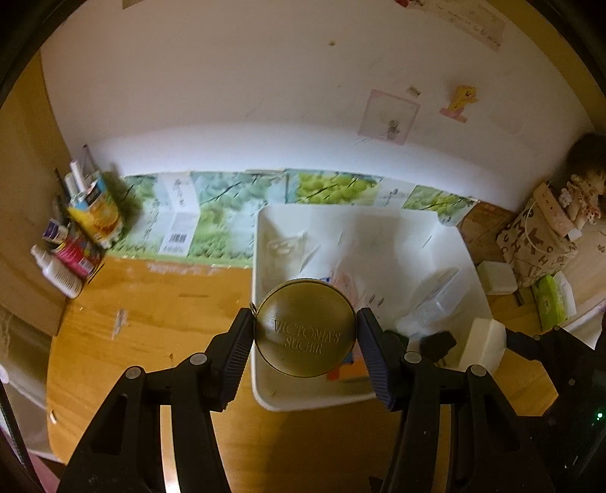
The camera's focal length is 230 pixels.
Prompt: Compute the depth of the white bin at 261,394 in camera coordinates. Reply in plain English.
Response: In this image, the depth of the white bin at 261,394 is roughly 17.8 centimetres.

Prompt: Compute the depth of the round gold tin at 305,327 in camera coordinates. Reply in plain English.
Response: In this image, the depth of the round gold tin at 305,327 is roughly 10.0 centimetres.

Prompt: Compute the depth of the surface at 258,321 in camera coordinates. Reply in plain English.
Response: In this image, the depth of the surface at 258,321 is roughly 10.4 centimetres.

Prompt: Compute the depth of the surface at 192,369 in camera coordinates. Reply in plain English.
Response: In this image, the depth of the surface at 192,369 is roughly 6.7 centimetres.

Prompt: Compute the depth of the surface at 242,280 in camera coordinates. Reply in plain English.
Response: In this image, the depth of the surface at 242,280 is roughly 32.8 centimetres.

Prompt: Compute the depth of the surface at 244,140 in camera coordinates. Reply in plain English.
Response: In this image, the depth of the surface at 244,140 is roughly 27.9 centimetres.

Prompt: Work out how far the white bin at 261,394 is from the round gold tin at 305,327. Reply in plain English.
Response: The 3D distance between the white bin at 261,394 and the round gold tin at 305,327 comes to 12.7 centimetres.

